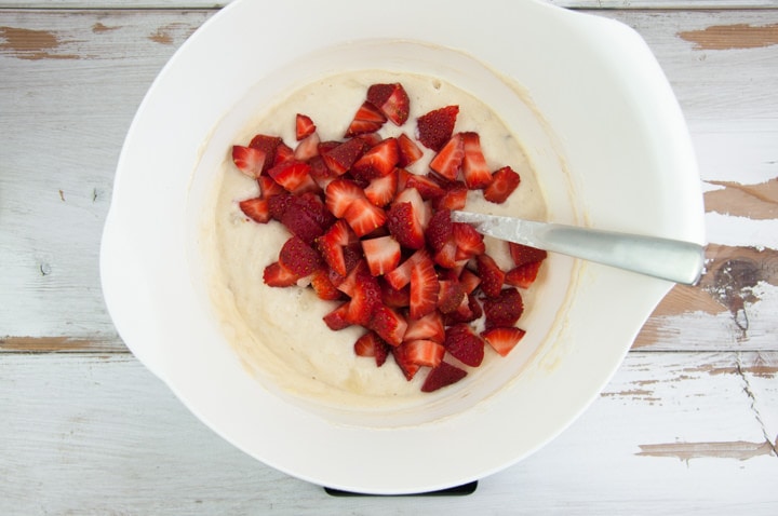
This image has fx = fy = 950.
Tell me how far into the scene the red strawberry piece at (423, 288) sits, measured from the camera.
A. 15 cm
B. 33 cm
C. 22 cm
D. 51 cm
D

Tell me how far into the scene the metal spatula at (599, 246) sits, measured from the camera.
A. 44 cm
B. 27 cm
A

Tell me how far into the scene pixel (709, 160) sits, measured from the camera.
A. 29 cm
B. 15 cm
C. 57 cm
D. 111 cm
C

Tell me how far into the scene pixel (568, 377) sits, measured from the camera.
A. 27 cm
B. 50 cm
B

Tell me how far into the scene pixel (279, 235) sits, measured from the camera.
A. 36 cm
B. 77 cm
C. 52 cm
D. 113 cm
C

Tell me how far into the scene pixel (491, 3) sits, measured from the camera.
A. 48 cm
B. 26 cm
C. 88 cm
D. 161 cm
A

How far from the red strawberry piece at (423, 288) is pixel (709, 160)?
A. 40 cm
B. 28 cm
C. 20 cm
C

